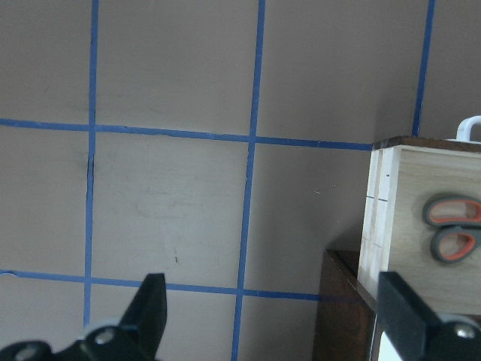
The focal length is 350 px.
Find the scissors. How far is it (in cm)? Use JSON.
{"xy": [455, 214], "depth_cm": 40.0}
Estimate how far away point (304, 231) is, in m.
0.53
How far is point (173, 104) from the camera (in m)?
0.52
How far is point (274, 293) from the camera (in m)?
0.54
